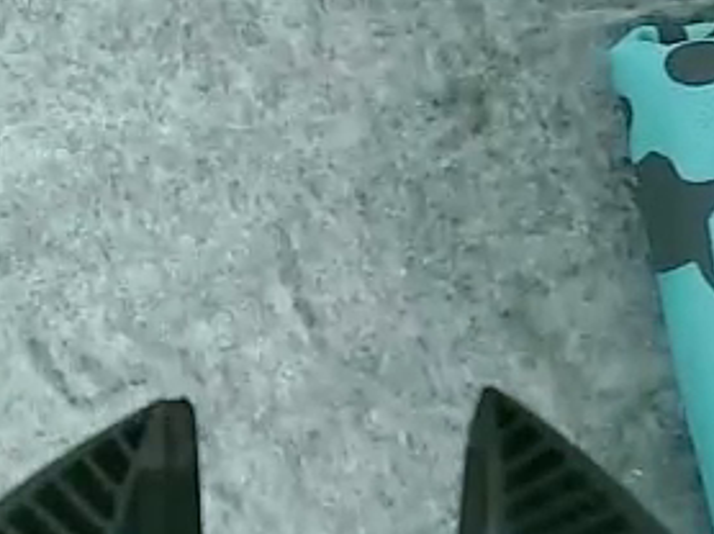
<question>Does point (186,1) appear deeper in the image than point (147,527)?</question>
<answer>Yes</answer>
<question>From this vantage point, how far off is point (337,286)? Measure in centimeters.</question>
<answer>Roughly 23.1 centimetres</answer>
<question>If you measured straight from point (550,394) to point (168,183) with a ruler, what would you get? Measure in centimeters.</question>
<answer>Roughly 8.7 centimetres</answer>
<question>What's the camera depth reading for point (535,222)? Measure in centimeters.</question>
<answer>Roughly 22.9 centimetres</answer>
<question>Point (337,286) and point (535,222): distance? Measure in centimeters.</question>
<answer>Roughly 4.0 centimetres</answer>
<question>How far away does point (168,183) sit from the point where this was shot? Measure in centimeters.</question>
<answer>Roughly 22.3 centimetres</answer>
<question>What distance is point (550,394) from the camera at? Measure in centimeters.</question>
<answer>Roughly 24.0 centimetres</answer>
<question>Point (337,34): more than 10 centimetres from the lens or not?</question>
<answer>Yes</answer>
